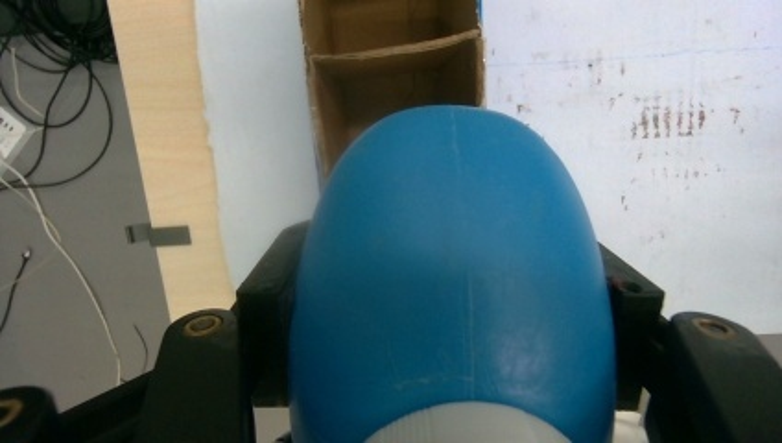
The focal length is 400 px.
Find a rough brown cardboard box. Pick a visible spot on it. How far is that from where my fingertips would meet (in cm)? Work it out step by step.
Where the fingertips would meet: pixel (425, 248), depth ≈ 11.4 cm
Rough brown cardboard box: pixel (391, 50), depth ≈ 22.8 cm
Forward = object depth − fingertip depth = 22.8 − 11.4 = 11.4 cm
Right of the fingertips ≈ -0.9 cm
Down from the fingertips ≈ -10.5 cm
Straight-line distance = √(forward² + right² + down²) = √(11.4² + (-0.9)² + (-10.5)²) = 15.5 cm
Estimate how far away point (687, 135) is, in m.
0.400
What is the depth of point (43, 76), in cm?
102.7
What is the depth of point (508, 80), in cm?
38.7
